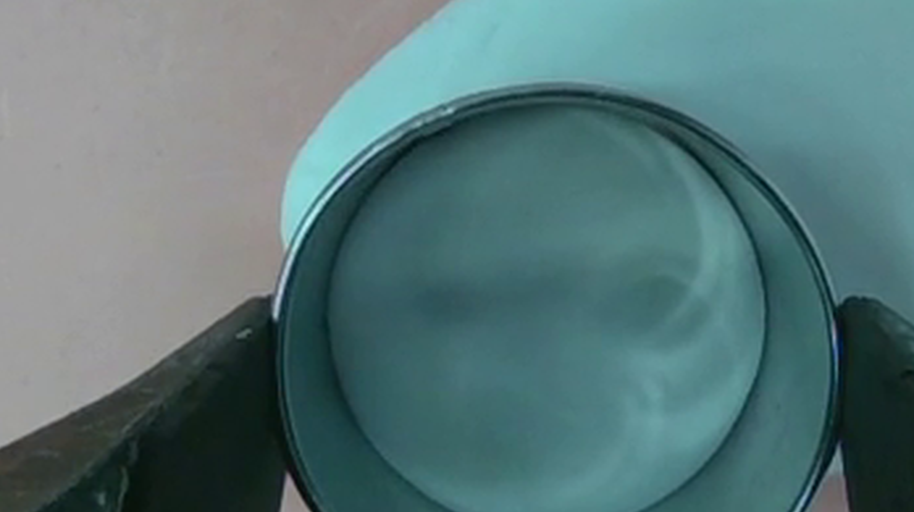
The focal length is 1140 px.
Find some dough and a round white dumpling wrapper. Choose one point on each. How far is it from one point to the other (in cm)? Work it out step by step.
Dough: pixel (542, 279), depth ≈ 15.3 cm
Round white dumpling wrapper: pixel (899, 56), depth ≈ 16.2 cm
Gap across the image ≈ 5.9 cm
Depth gap = 16.2 - 15.3 = 0.9 cm
Straight-line distance = √(gap across the image² + depth gap²) = √(5.9² + 0.9²) = 6.0 cm
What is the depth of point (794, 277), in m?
0.150
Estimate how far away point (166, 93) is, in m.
0.166
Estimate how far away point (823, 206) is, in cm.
16.2
